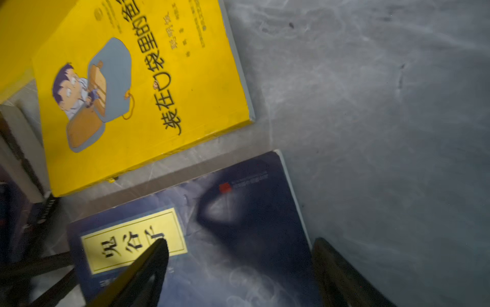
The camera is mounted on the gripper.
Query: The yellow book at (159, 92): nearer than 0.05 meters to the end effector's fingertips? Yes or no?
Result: no
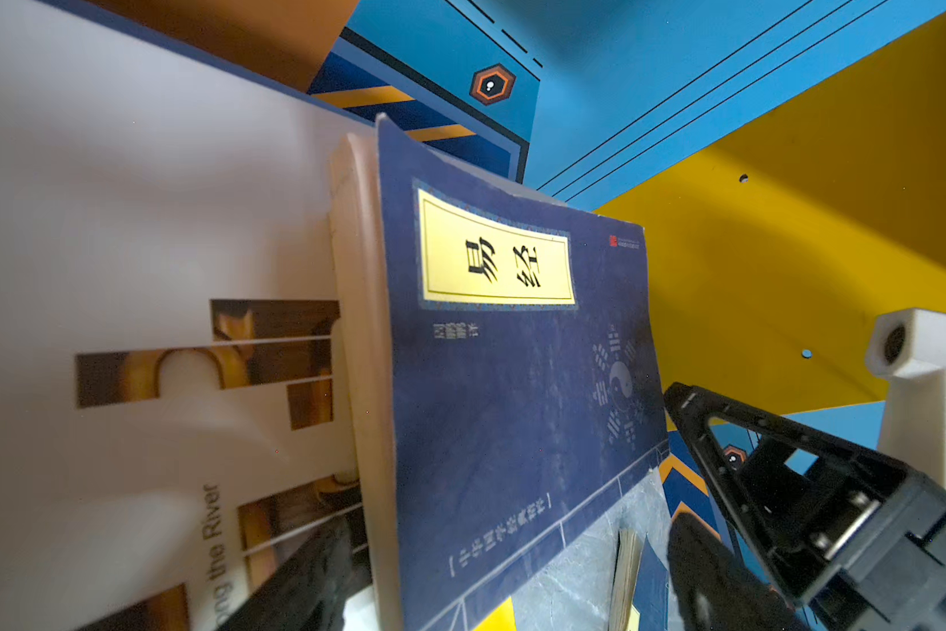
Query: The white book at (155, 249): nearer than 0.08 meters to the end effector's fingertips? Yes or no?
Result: no
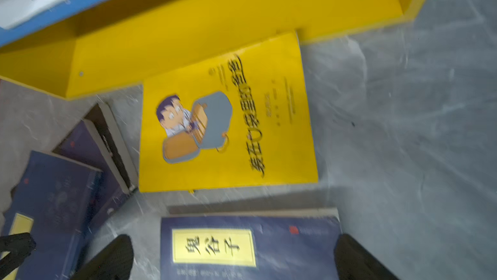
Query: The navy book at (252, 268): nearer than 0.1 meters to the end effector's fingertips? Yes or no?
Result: no
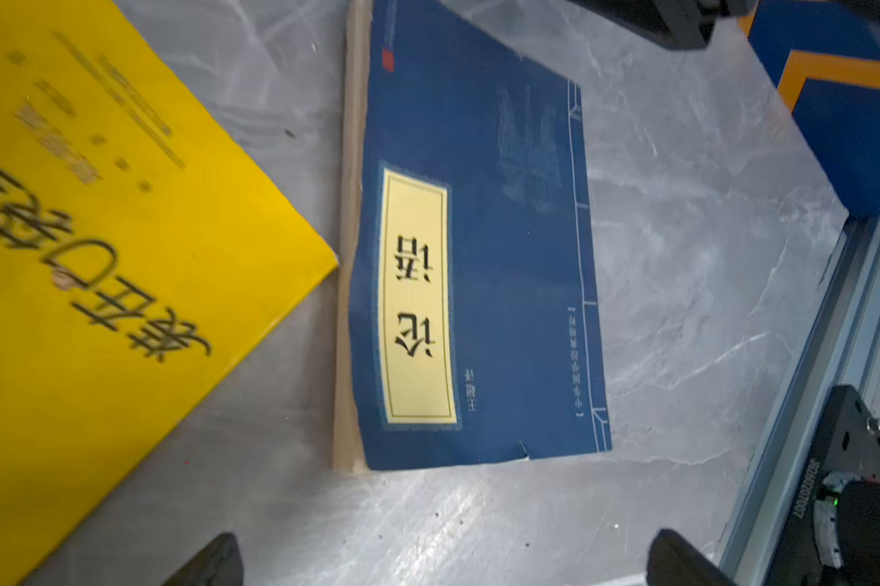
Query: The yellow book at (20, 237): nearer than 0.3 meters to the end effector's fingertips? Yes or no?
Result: yes
